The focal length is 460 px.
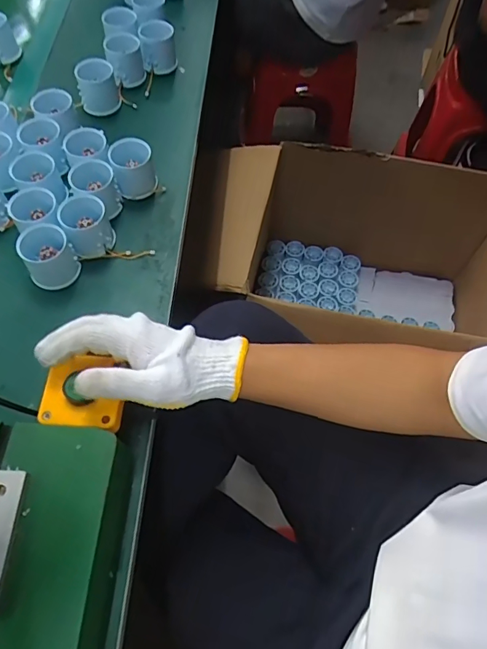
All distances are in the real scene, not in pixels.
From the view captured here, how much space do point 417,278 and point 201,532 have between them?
1102 mm

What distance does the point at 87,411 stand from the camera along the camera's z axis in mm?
394

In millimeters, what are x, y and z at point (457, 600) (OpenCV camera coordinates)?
(163, 210, 348)

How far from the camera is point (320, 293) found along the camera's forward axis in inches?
51.70

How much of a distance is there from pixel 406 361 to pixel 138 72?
58.4cm

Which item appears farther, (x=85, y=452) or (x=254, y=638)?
(x=254, y=638)

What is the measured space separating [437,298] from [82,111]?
3.691ft

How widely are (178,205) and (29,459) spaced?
0.352 metres

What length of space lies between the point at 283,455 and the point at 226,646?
0.699ft

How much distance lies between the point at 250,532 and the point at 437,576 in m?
0.239

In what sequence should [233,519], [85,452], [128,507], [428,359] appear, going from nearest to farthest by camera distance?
[85,452] < [128,507] < [428,359] < [233,519]

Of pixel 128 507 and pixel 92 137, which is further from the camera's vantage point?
pixel 92 137

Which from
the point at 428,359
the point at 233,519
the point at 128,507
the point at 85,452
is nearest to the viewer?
the point at 85,452

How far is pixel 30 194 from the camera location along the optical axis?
0.528m

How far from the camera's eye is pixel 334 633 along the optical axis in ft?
1.476

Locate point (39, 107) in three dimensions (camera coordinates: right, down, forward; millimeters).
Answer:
(-267, -284, 598)

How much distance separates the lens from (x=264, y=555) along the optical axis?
536 millimetres

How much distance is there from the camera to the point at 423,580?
1.305ft

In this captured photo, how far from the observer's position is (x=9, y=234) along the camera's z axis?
1.822ft

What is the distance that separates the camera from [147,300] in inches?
20.24

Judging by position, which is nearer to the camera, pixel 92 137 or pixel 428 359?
pixel 428 359

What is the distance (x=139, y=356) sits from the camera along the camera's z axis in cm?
39.1

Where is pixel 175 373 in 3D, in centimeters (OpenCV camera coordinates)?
(-5.8, 4.2, 38.8)
